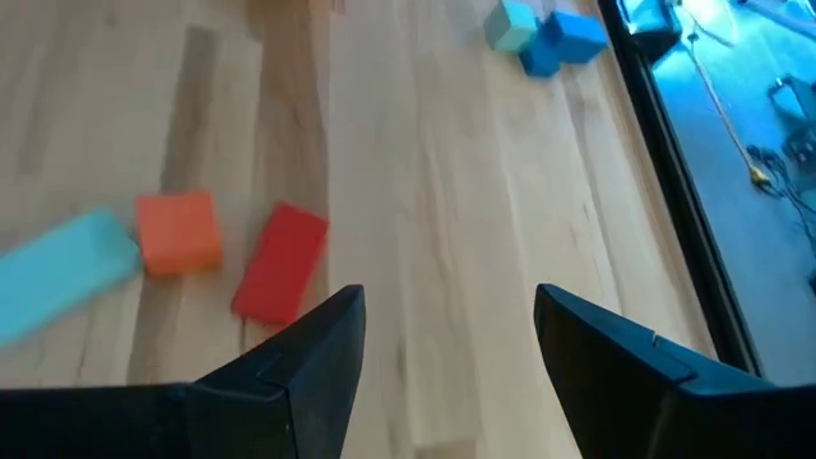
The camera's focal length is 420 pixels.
To get the orange block near x=179, y=232 out of the picture by the longest sideways route, do I slide it left or right?
A) left B) right
B
Sliding the red block near x=282, y=260 away from the teal bar? Push it right or left, as the camera sees it?
A) right B) left
A
If columns are counted from the image's left edge, is the teal bar's column number minus the red block near x=282, y=260's negative or positive?
A) positive B) negative
B
In photo terms, if a rope tied to the orange block near x=179, y=232 is pulled leftwards, does the orange block near x=179, y=232 move toward the centre or away from the centre?
A) toward the centre B) away from the centre
B
